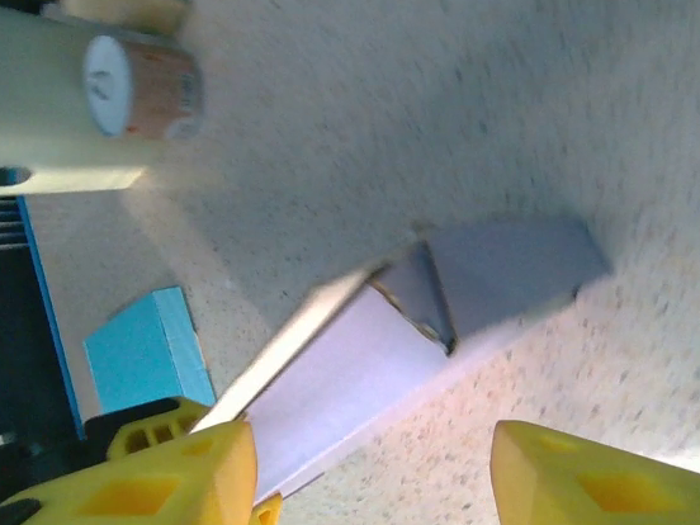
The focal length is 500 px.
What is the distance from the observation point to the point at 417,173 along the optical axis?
0.906ft

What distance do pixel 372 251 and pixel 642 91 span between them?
16.4cm

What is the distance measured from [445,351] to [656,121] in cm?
14.8

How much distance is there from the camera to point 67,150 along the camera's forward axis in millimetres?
406

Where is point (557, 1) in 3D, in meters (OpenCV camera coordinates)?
(0.092, -0.115, 0.215)

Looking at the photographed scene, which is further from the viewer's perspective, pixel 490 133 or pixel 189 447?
pixel 490 133

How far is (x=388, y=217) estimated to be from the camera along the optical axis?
0.29 meters

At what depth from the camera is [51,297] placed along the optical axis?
2.412 feet

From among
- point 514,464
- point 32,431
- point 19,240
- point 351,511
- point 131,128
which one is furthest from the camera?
point 19,240

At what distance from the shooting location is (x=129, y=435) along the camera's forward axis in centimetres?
20.0

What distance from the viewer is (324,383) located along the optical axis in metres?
0.14

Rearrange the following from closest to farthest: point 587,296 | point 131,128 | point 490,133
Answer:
point 587,296
point 490,133
point 131,128

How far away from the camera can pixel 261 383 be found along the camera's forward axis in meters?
0.16

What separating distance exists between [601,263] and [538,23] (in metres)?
0.11

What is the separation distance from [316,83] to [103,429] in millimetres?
232

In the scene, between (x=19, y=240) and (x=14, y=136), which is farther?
(x=19, y=240)

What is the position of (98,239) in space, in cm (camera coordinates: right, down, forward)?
(-29.7, -2.8, 59.2)

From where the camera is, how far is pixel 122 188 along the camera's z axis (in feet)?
1.72

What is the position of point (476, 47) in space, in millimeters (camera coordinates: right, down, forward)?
(63, -107, 243)

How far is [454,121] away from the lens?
0.26 meters

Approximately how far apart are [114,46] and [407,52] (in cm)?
23.0

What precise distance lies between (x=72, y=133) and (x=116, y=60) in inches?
2.91

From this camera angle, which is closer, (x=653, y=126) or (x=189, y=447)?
(x=189, y=447)
